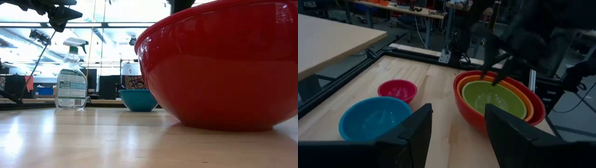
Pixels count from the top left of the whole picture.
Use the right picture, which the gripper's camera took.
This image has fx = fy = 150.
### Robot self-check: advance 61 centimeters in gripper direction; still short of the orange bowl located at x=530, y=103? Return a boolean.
False

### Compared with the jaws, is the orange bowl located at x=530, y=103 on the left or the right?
Right

